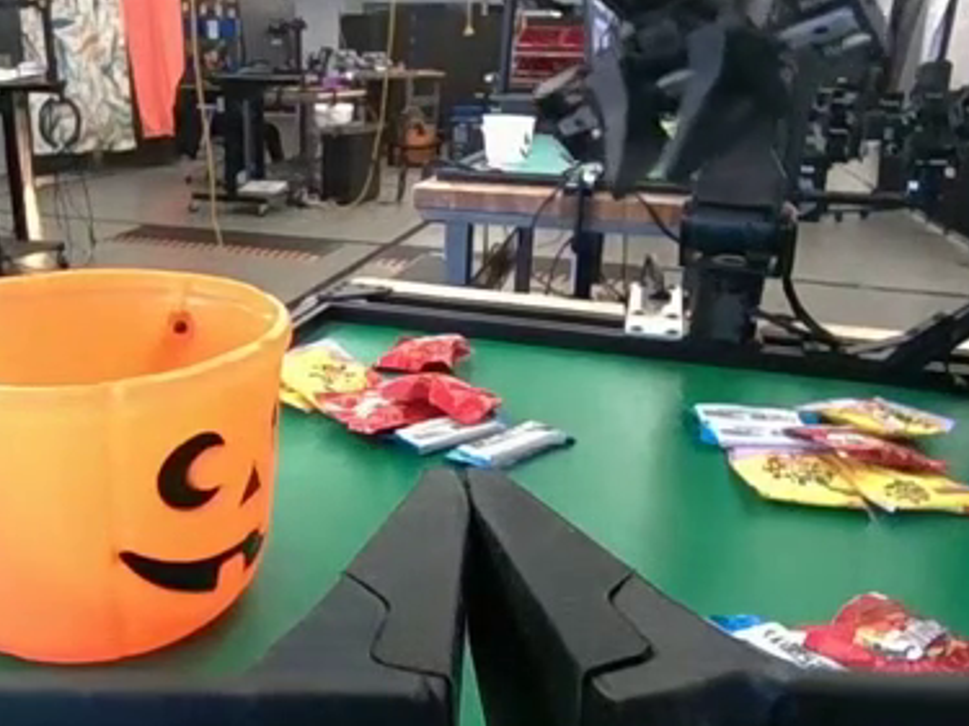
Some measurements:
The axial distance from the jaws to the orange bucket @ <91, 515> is 17 centimeters.
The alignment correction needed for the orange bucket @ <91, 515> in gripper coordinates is 12 centimeters to the left and 10 centimeters down.
